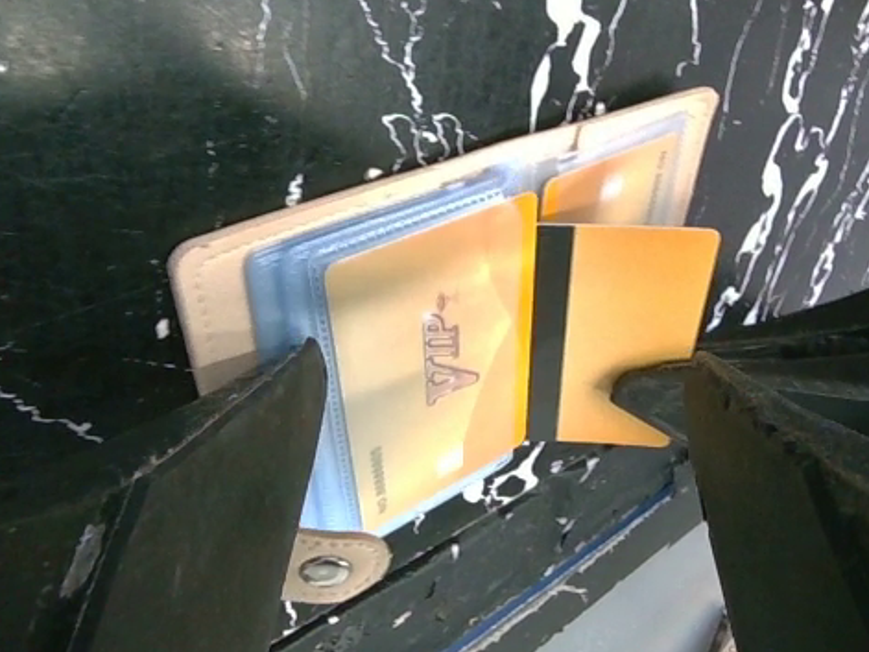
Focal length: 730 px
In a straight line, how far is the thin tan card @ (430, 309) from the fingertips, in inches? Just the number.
1.0
